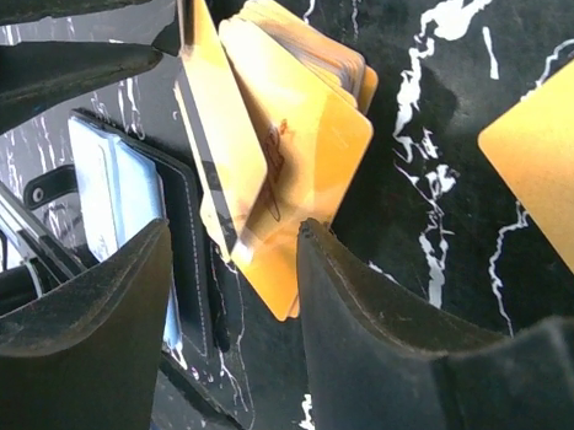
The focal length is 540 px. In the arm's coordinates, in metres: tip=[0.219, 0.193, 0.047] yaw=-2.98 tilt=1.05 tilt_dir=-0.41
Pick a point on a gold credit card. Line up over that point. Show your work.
Gold credit card: pixel (221, 135)
Where the gripper would land: (288, 208)
Gap right in the picture ≈ -0.032 m
Gap up in the picture ≈ 0.014 m
Picture right, in the arm's axes = (cos(yaw), sin(yaw)) = (cos(-2.98), sin(-2.98)) = (-0.987, -0.161)
Picture up, in the arm's axes = (-sin(yaw), cos(yaw)) = (0.161, -0.987)
Move = gap right · picture right + gap up · picture up = -0.032 · (-0.987, -0.161) + 0.014 · (0.161, -0.987) = (0.034, -0.009) m
Goal = tip + move = (0.219, 0.193) + (0.034, -0.009) = (0.253, 0.184) m
Distance to move = √(0.034² + (-0.009)²) = 0.035 m
Lined up already (within 0.02 m)? 0.035 ≥ 0.02, so no
